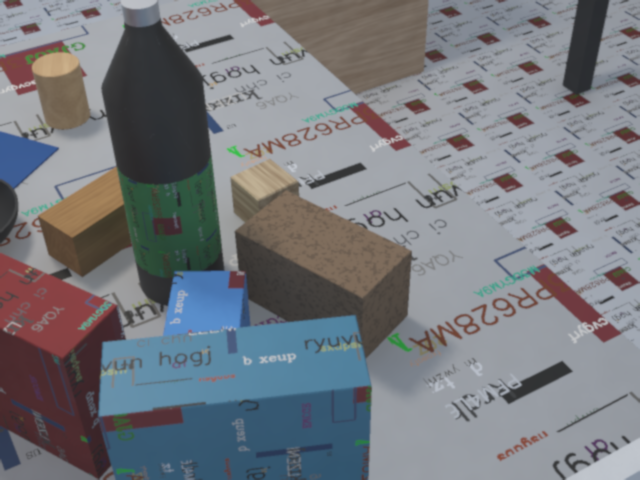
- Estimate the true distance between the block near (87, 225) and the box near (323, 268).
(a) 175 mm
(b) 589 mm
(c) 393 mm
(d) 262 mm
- (d) 262 mm
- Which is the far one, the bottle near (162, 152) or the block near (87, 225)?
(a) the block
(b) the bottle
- (a) the block
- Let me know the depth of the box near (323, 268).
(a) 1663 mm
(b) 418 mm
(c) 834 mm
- (c) 834 mm
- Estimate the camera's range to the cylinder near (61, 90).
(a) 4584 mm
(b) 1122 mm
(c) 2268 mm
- (b) 1122 mm
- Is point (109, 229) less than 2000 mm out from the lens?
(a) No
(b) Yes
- (b) Yes
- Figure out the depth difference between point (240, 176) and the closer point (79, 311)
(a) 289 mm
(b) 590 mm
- (a) 289 mm
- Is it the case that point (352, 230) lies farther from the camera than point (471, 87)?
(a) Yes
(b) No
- (b) No
